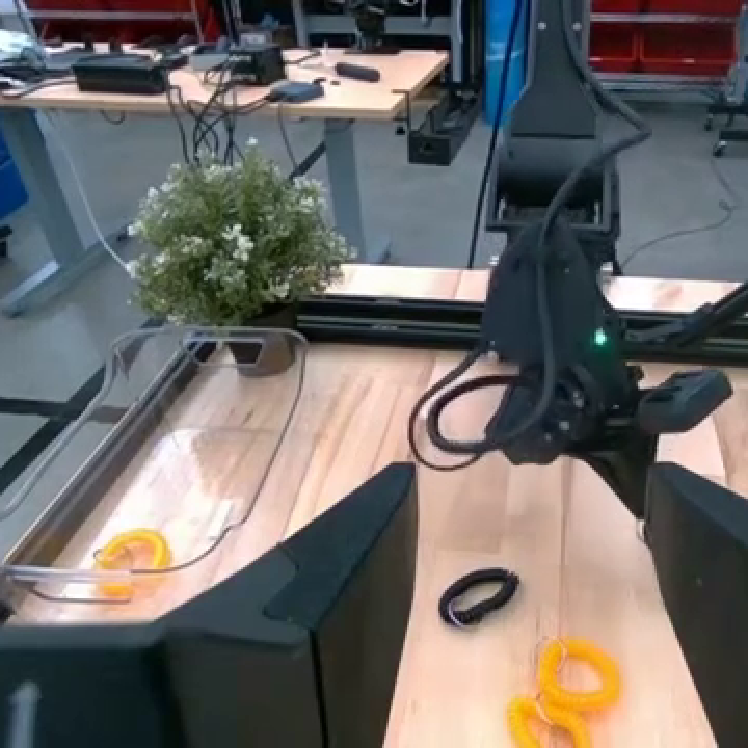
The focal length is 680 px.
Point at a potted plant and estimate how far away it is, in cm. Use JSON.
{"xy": [250, 252], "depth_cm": 58.2}
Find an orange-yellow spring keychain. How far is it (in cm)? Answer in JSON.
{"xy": [559, 705], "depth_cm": 41.4}
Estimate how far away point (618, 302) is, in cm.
80.1
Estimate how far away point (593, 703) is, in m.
0.415
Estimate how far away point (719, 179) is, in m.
3.352
